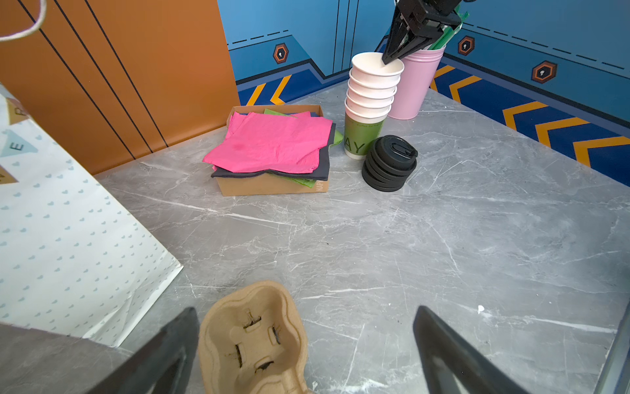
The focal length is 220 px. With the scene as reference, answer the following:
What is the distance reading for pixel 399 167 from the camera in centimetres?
39.9

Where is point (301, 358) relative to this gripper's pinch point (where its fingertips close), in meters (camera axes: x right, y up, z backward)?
(-0.004, -0.105, -0.128)

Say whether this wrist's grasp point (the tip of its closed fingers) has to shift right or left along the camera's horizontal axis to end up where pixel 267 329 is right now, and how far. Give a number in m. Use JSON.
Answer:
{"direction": "left", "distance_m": 0.048}

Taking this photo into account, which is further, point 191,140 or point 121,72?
point 191,140

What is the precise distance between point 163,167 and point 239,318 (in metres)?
0.359

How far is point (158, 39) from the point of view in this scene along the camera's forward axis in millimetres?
417

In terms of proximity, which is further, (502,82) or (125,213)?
(502,82)

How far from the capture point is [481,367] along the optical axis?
6.2cm

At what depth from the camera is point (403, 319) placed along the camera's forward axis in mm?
302

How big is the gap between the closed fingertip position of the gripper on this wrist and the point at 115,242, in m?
0.243

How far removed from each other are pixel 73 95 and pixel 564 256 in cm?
87.6

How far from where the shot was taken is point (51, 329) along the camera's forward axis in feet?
0.672

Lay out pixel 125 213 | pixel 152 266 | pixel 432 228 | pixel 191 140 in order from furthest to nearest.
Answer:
pixel 191 140 → pixel 432 228 → pixel 152 266 → pixel 125 213

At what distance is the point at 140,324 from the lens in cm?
29.5

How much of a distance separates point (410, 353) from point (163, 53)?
2.055 feet

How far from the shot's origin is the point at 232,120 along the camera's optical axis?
0.496 metres

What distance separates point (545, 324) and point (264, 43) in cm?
70.2

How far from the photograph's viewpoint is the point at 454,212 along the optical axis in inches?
16.15

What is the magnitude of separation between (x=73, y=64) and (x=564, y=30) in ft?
3.186

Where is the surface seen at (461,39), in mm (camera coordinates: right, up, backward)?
(446, 410, -634)

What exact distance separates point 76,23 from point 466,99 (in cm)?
92.5

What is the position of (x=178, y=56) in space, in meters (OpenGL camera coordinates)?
(-0.262, 0.259, -0.450)

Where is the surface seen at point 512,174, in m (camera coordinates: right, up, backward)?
(0.438, 0.036, -0.469)

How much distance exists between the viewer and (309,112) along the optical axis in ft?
1.734

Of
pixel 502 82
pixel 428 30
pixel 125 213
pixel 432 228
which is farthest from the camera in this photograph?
pixel 502 82

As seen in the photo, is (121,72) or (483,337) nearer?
(483,337)

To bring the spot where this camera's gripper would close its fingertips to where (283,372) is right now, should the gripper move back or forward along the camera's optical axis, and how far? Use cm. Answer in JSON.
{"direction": "forward", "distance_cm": 12.7}
